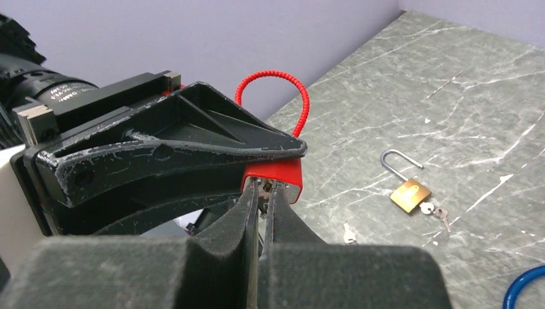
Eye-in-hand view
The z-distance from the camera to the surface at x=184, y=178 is 15 centimetres.
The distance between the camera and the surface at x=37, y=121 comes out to 11 centimetres.
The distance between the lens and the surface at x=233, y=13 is 63 centimetres.
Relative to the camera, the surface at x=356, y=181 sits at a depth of 58 centimetres.
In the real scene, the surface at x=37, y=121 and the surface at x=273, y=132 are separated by 11 centimetres, point to point.
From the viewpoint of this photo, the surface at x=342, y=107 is 71 centimetres away.
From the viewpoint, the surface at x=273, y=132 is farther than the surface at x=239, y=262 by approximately 12 centimetres.
